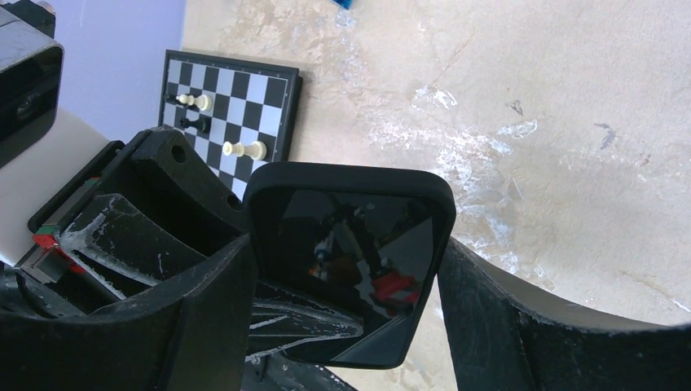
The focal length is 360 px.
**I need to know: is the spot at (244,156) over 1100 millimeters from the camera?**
No.

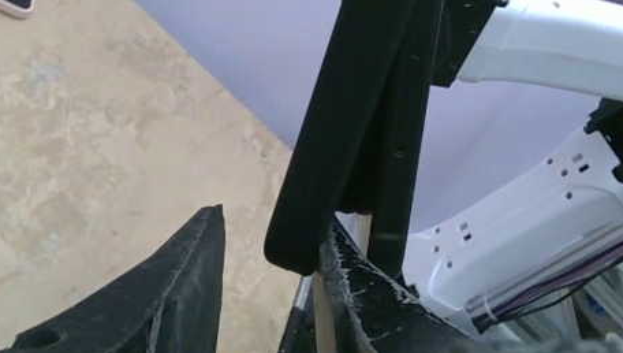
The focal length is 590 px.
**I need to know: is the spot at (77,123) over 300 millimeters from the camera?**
Yes.

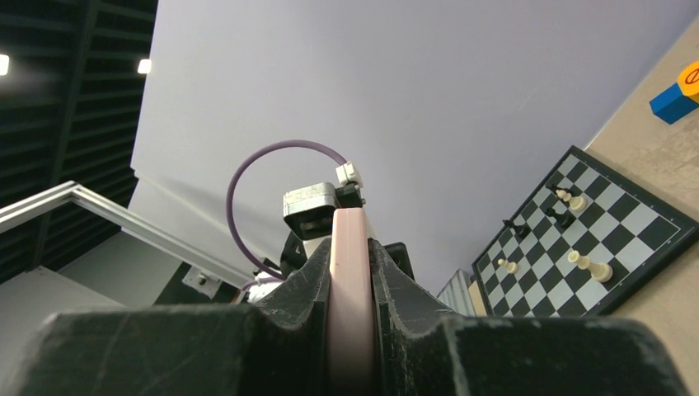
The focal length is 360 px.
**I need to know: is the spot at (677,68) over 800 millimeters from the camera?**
No.

